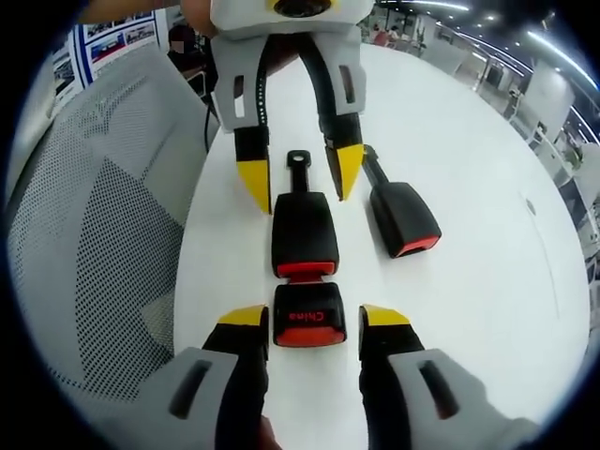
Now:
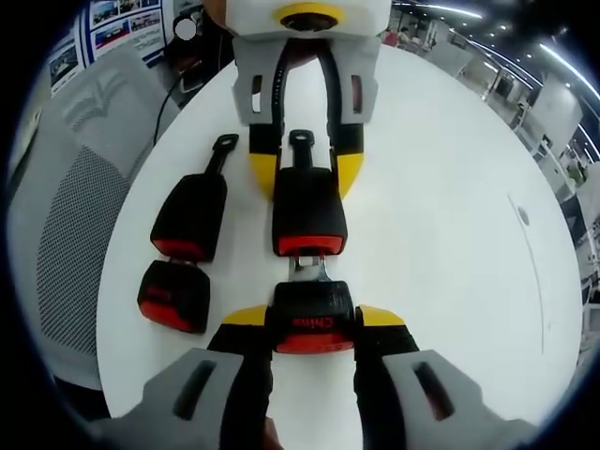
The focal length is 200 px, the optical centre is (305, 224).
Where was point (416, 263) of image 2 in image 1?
[466, 256]
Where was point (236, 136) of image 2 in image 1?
[309, 155]
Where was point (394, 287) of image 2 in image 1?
[457, 275]
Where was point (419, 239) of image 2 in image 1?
[465, 238]
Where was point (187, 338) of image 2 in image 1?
[319, 351]
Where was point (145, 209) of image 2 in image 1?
[226, 230]
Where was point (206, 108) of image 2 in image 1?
hidden
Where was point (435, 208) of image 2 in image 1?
[469, 213]
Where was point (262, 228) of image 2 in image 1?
[364, 241]
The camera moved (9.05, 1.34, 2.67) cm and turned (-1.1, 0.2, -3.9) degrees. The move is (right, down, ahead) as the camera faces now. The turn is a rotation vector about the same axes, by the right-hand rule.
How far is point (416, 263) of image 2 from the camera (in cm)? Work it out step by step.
Same point in image 1: (466, 256)
Lens distortion: too large to triangulate
Depth by eye ≈ 15.2 cm
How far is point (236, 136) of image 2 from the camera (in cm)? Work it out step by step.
Same point in image 1: (309, 155)
Lens distortion: too large to triangulate
Depth by eye ≈ 20.7 cm
